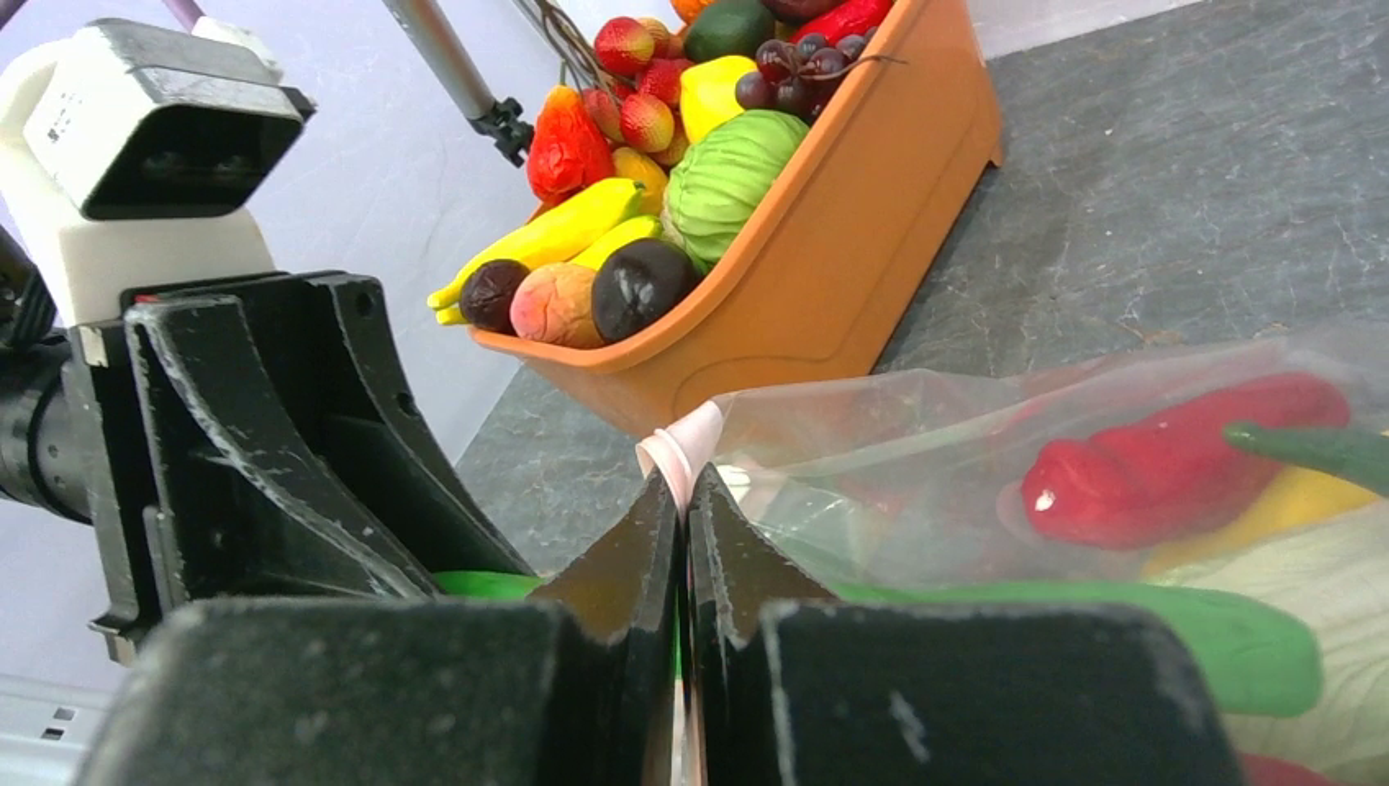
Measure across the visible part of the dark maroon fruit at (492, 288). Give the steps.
Physical size ≈ 4.7 cm
Edges: (483, 329), (500, 259)
Size in the image = √((500 - 483)² + (329 - 259)²) = 72 px
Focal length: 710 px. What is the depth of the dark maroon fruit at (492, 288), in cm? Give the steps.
Distance = focal length × physical size / size in the image = 710 × 4.7 / 72 = 46.3 cm
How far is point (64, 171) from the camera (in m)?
0.15
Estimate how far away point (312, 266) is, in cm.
73.7
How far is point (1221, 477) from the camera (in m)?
0.27
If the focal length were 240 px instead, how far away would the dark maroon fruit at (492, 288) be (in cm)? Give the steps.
Distance = focal length × physical size / size in the image = 240 × 4.7 / 72 = 15.7 cm
